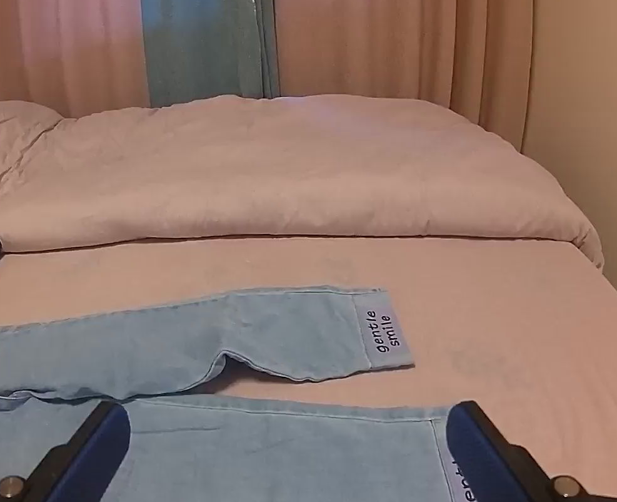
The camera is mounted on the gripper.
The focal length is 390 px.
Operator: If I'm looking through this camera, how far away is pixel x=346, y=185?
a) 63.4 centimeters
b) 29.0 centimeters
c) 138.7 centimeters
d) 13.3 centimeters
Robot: a
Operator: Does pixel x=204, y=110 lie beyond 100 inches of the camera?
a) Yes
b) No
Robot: b
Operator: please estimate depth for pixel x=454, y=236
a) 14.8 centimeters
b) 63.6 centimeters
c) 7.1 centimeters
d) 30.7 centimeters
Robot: b
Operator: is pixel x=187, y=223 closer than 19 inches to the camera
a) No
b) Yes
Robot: a
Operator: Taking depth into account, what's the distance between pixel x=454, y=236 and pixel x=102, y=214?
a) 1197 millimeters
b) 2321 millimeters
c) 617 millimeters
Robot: c
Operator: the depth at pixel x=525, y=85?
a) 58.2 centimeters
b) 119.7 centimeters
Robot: b
